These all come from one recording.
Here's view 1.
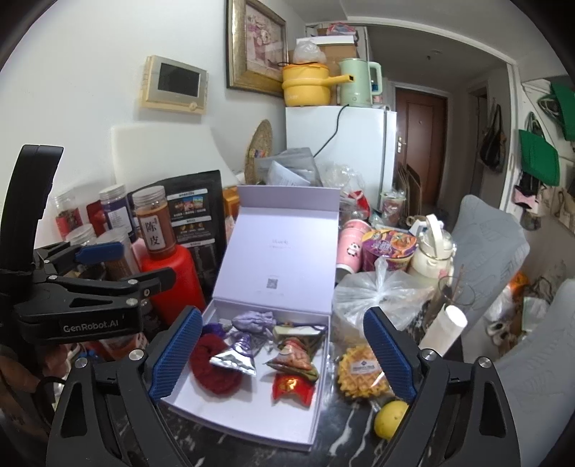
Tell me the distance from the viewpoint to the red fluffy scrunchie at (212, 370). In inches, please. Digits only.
11.0
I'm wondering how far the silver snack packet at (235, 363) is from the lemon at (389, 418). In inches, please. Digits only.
8.9
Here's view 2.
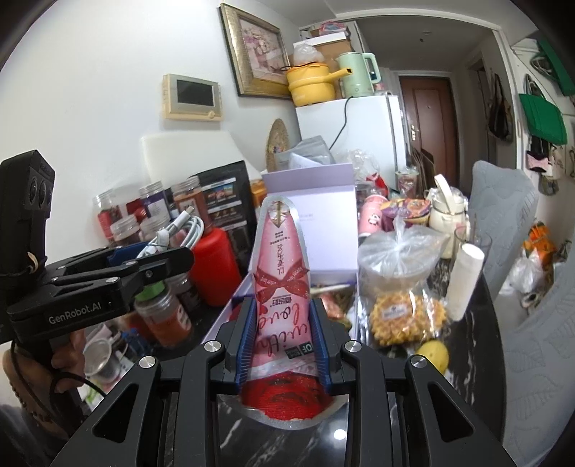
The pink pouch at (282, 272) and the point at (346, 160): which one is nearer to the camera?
pink pouch at (282, 272)
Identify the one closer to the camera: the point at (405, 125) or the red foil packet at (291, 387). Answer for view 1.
red foil packet at (291, 387)
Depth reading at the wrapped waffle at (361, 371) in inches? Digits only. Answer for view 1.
10.7
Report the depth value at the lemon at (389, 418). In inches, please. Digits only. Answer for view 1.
7.6
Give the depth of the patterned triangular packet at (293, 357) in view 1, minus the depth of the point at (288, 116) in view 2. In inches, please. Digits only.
-29.9
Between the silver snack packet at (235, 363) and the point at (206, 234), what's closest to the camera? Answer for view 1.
silver snack packet at (235, 363)
